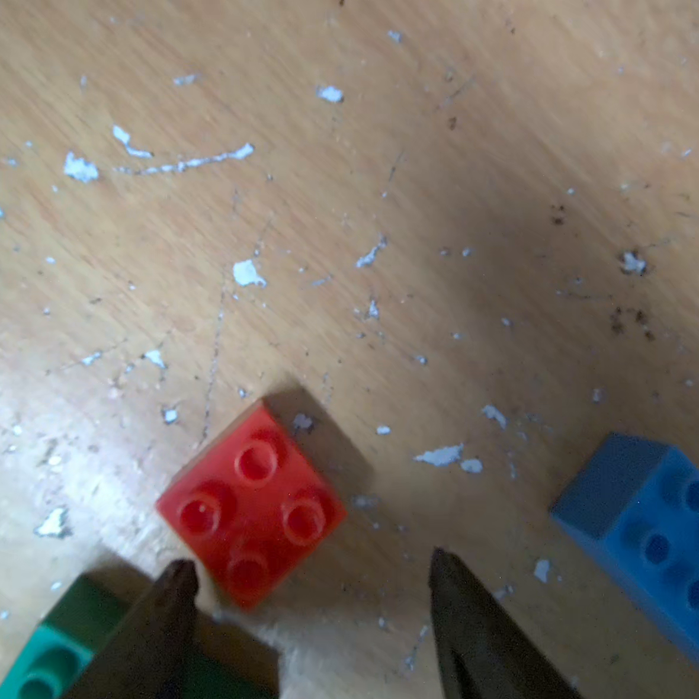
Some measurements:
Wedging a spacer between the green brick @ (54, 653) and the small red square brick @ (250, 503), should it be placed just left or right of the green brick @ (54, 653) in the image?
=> right
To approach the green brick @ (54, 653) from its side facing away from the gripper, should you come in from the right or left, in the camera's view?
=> left
